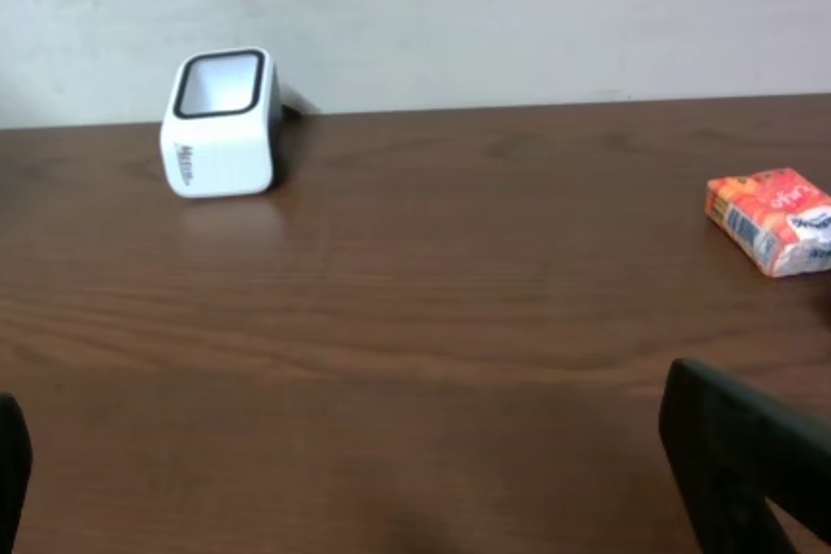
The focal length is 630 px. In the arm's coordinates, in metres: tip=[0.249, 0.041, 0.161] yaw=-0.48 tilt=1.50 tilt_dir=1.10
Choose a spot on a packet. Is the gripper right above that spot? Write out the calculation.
Packet: pixel (785, 221)
Where the gripper would land: below the picture
Error right in the picture ~ 0.246 m
Error up in the picture ~ 0.240 m
Picture right, in the arm's axes = (cos(yaw), sin(yaw)) = (cos(-0.48), sin(-0.48)) = (0.887, -0.462)
Picture up, in the arm's axes = (-sin(yaw), cos(yaw)) = (0.462, 0.887)
Move = error right * picture right + error up * picture up = 0.246 * (0.887, -0.462) + 0.240 * (0.462, 0.887) = (0.329, 0.099) m
New position = tip + move = (0.249, 0.041) + (0.329, 0.099) = (0.578, 0.140) m
Distance to move = sqrt(0.329**2 + 0.099**2) = 0.344 m
Lined up (within 0.02 m)? 0.344 >= 0.02, so no
